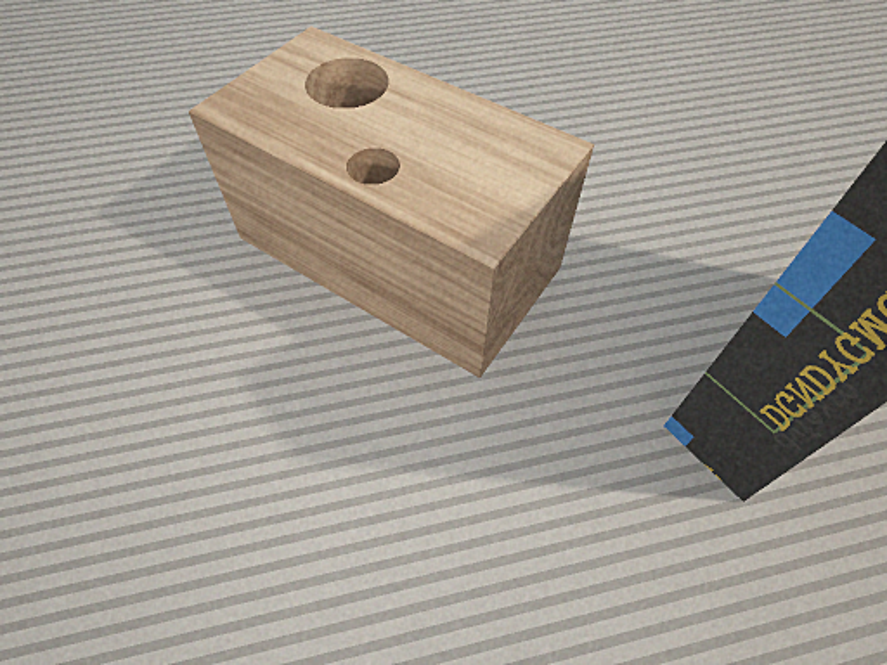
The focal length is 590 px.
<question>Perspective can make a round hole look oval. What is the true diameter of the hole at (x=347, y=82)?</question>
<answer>1.4 in</answer>
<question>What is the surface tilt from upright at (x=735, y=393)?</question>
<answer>0 degrees</answer>
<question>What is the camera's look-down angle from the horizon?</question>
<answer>57 degrees</answer>
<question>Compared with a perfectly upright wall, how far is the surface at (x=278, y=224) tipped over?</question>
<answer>0 degrees</answer>
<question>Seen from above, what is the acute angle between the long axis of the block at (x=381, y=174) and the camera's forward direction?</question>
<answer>57 degrees</answer>
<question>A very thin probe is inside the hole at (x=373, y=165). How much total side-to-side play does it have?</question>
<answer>0.8 in</answer>
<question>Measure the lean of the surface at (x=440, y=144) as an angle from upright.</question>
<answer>90 degrees</answer>
